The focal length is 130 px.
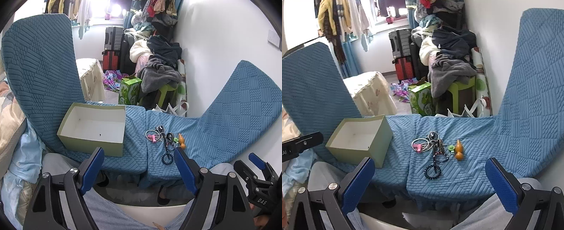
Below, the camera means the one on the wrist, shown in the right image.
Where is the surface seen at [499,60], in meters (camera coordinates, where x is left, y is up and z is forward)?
(-0.445, 0.324, 0.628)

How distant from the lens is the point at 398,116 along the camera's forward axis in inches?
26.51

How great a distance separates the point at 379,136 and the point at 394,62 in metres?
1.552

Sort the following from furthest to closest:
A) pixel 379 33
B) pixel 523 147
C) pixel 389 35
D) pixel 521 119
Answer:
pixel 379 33 > pixel 389 35 > pixel 521 119 > pixel 523 147

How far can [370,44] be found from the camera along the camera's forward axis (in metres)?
2.156

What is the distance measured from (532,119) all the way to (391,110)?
42.04 inches

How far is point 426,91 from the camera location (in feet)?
3.474

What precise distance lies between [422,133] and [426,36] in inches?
52.59

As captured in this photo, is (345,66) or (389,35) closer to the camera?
(389,35)

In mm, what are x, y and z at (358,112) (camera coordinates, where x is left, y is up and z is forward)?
(370, 13, 689)

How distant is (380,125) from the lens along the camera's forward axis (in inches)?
18.42

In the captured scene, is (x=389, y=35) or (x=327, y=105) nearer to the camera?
(x=327, y=105)

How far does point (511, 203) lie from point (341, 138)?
25.58 inches

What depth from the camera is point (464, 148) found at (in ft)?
1.527

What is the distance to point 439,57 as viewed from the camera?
97.0cm

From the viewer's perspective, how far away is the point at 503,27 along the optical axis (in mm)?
478

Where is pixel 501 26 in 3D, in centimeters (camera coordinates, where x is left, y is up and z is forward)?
(-41.6, 48.9, 49.6)

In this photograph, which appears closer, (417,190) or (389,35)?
(417,190)

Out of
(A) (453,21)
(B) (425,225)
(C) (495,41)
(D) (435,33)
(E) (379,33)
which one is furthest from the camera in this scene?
(E) (379,33)

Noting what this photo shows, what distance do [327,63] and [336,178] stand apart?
1.669 feet

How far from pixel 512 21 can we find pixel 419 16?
103.7 cm

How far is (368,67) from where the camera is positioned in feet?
8.192

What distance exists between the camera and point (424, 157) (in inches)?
17.92
